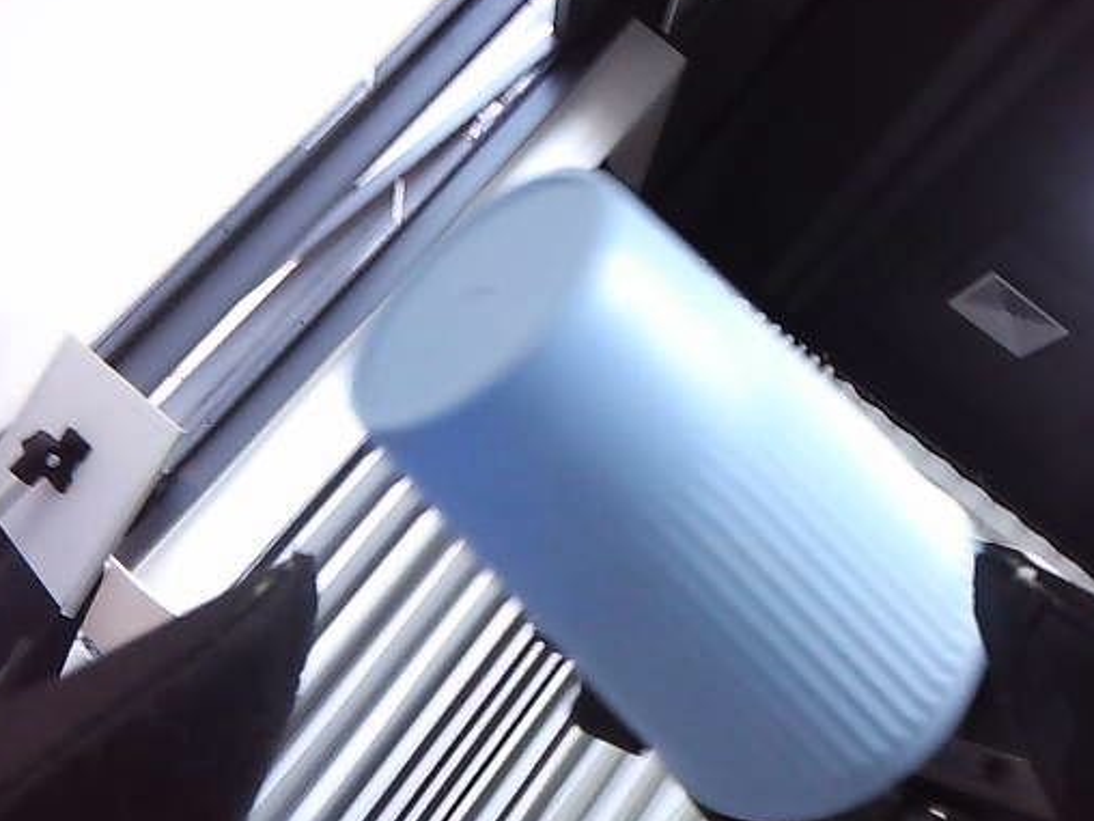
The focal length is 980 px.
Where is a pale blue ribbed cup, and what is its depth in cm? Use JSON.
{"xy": [675, 490], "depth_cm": 19.8}
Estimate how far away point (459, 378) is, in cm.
20.1
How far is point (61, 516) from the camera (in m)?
1.279
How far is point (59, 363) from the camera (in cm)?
131.8
